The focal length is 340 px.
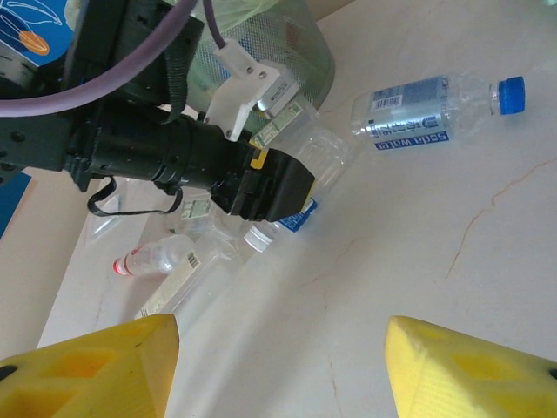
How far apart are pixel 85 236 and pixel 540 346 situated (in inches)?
32.62

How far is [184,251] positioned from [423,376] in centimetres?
43.7

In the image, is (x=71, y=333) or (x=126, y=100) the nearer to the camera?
(x=126, y=100)

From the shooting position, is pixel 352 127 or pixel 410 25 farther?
pixel 410 25

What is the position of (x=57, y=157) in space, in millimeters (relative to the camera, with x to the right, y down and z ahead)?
(-134, -32, 207)

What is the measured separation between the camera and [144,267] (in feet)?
1.677

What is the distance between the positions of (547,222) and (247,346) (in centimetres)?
32.1

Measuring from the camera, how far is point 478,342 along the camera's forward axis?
7.4 cm

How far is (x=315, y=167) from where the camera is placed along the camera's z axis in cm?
45.4

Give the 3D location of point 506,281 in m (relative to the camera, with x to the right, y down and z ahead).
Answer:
(0.190, 0.060, 0.279)

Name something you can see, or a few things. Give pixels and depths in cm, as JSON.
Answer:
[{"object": "tiny red-capped bottle", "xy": [140, 259], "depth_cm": 51.3}, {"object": "blue-capped bottle", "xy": [435, 106], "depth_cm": 32.6}]

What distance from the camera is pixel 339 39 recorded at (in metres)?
0.552

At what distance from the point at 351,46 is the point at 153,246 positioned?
0.425m

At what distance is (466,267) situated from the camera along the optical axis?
301 mm

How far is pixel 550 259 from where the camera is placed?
269 millimetres

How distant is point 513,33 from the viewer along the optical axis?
1.226 feet

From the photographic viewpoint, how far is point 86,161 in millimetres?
221

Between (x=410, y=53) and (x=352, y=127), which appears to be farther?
(x=410, y=53)
